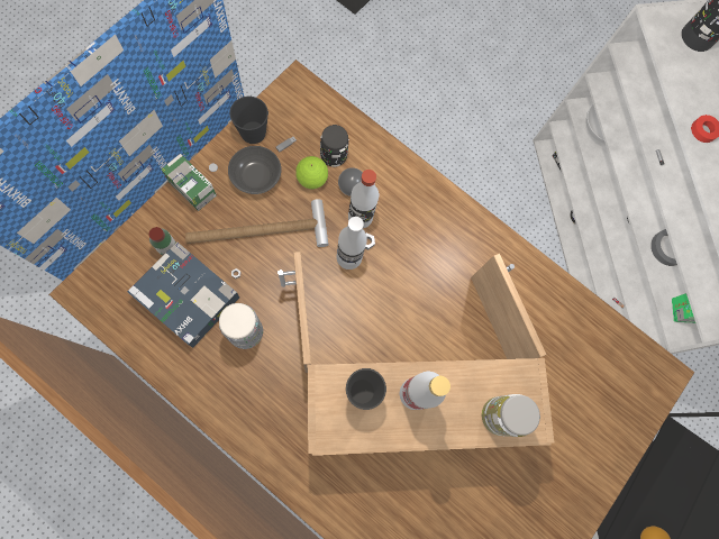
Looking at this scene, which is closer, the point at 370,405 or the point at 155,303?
the point at 370,405

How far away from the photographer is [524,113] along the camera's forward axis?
219.2 cm

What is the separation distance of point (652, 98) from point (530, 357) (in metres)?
0.900

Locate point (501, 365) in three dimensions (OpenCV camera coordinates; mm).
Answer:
(278, 188, 1100)

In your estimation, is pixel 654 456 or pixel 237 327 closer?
pixel 237 327

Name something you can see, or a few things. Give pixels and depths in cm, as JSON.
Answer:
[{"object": "bottle", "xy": [352, 244], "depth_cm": 116.5}, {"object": "cup", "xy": [365, 389], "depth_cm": 106.5}, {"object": "jar", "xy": [510, 416], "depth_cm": 95.3}]

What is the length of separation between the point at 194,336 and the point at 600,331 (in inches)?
36.39

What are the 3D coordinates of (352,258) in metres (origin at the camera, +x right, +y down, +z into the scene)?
(-0.016, -0.023, 1.234)

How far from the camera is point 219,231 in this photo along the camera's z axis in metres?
1.295

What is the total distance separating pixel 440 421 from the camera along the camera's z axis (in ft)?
3.487

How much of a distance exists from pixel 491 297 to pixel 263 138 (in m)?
0.665

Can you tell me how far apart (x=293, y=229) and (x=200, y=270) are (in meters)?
0.228

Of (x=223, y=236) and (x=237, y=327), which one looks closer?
(x=237, y=327)

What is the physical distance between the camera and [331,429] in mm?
1045

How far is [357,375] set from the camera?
40.25 inches

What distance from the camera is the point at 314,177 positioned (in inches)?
51.45

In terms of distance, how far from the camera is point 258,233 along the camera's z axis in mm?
1306

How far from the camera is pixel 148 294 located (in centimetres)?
121.6
